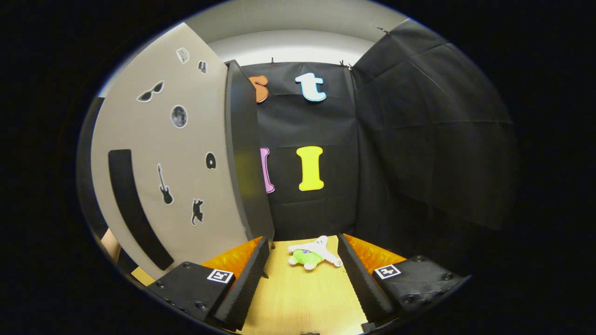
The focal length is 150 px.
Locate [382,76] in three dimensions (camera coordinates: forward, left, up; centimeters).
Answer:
(57.9, -48.1, 61.6)

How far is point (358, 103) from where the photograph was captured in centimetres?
85.9

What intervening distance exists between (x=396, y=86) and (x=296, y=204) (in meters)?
0.998

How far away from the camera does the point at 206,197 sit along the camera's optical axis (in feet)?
0.789

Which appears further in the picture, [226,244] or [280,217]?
[280,217]

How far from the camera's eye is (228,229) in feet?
0.987

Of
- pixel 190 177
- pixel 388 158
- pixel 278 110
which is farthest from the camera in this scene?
pixel 278 110

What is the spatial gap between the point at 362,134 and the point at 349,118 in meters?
0.152

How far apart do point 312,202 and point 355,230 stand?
0.469 meters

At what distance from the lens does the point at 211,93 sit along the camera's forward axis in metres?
0.262

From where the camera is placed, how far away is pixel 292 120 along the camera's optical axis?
86.6 centimetres

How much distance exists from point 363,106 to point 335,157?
43.7 centimetres

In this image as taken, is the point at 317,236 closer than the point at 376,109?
No

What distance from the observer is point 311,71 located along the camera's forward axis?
0.847 metres

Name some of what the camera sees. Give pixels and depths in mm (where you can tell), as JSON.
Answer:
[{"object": "light wooden table", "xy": [303, 298]}, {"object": "soft toy", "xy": [312, 253], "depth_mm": 535}]

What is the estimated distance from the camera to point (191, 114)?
0.198 m

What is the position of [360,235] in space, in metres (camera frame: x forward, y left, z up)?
(0.968, -0.471, -0.552)

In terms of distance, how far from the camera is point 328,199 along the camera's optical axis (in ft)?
3.178
